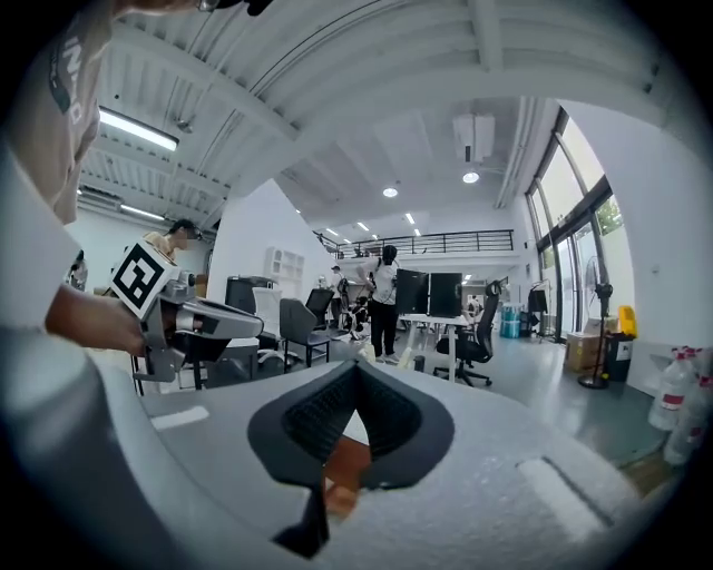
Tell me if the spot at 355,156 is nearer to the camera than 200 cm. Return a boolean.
False

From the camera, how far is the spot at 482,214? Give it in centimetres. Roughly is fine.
489 cm.

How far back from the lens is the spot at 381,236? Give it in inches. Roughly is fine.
282 in.

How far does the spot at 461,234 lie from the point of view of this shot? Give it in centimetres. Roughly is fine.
518 cm.

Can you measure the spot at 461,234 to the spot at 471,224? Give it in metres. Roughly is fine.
0.55 m.

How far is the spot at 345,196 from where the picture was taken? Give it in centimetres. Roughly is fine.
674 cm.

